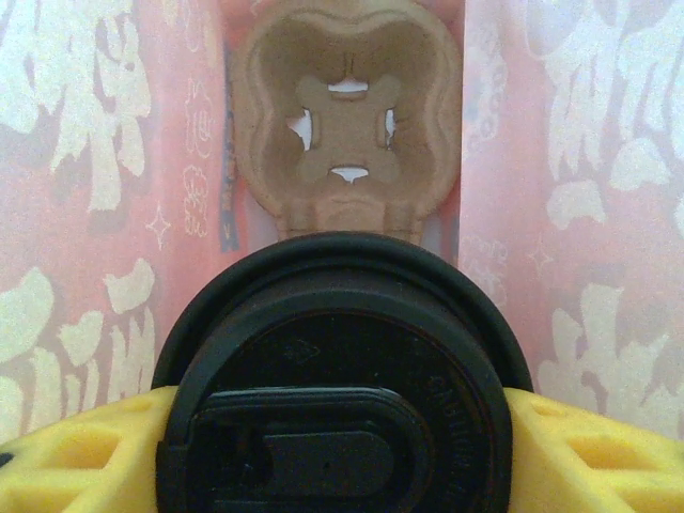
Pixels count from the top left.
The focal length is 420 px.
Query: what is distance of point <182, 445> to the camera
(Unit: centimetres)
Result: 7.4
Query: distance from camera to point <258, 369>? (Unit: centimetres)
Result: 7.6
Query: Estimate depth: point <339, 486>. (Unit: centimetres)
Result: 7.7
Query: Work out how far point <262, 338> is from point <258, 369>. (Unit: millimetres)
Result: 6
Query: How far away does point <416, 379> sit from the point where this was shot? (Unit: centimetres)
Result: 7.7
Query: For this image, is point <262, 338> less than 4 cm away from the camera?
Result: No.
